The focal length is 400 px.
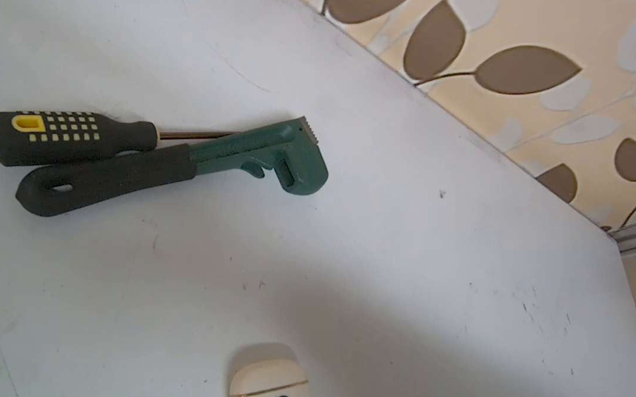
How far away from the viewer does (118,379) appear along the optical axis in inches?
7.85

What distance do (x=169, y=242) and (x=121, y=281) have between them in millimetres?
38

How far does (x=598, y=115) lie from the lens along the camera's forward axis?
59.7 centimetres

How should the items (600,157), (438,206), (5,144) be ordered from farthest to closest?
(600,157) → (438,206) → (5,144)

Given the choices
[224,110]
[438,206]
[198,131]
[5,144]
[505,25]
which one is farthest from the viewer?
[505,25]

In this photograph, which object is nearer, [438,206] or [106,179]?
[106,179]

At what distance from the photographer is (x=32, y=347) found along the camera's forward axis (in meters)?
0.179

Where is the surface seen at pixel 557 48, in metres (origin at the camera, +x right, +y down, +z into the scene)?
(0.275, -0.166, 0.521)

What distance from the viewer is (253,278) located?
0.911ft

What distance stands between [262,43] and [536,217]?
0.450 metres

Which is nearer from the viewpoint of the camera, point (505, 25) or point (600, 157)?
point (505, 25)

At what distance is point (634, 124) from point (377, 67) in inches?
14.58

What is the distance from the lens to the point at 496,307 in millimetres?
459

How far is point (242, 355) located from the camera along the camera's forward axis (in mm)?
252

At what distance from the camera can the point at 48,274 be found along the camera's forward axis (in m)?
0.194

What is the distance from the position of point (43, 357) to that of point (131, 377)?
46 mm

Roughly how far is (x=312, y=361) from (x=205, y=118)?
0.189 metres

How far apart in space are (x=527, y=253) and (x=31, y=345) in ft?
1.805

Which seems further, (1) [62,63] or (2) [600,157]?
(2) [600,157]

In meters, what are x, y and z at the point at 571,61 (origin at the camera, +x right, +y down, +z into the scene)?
(0.297, -0.153, 0.533)

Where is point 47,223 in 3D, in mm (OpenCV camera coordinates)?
(-154, 13, 203)

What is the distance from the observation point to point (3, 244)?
0.607 ft

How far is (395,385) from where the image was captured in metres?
0.326
